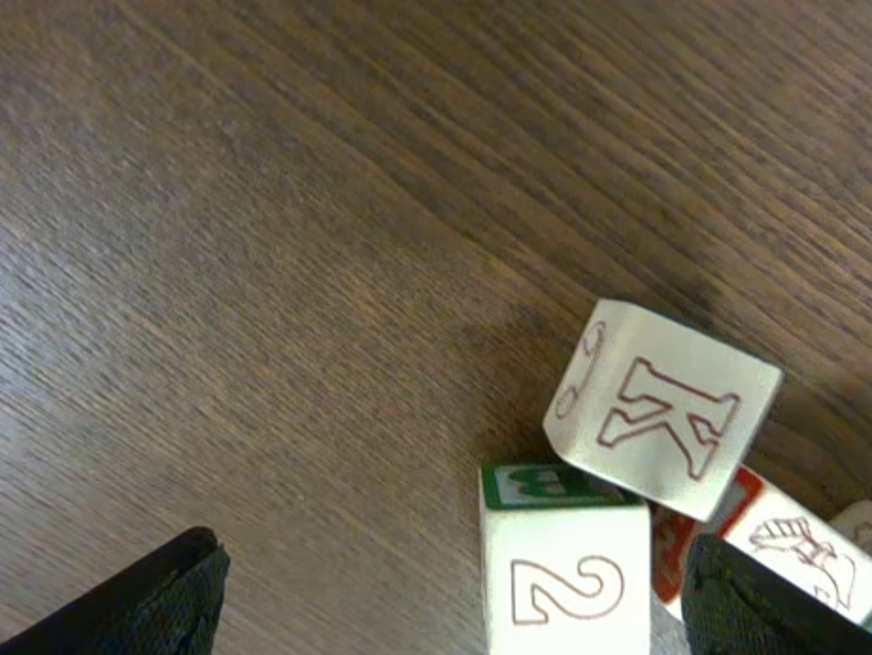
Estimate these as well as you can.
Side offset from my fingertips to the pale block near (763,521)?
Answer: Right 5.6 cm
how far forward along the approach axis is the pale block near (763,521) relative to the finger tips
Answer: Approx. 1.4 cm
